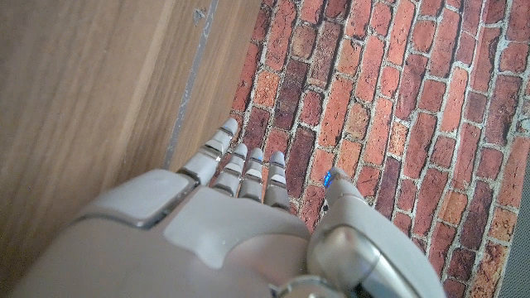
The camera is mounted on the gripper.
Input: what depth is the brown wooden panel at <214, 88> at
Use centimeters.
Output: Roughly 32.6 cm.
